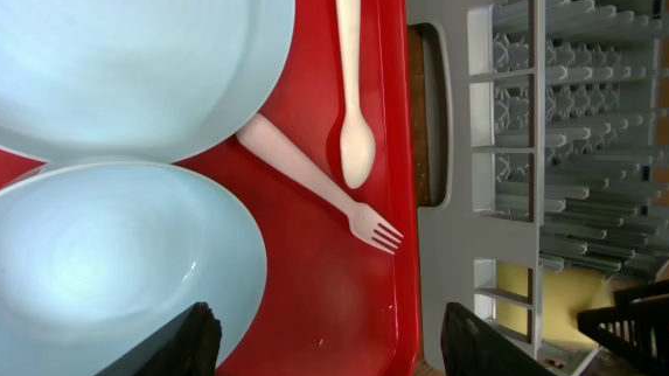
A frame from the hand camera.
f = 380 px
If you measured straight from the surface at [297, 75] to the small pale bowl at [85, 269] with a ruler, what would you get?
It's about 16 centimeters.

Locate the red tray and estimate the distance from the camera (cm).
[342, 292], 28 centimeters

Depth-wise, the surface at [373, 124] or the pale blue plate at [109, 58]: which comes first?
It looks like the pale blue plate at [109, 58] is nearer.

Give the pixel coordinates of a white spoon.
[350, 105]

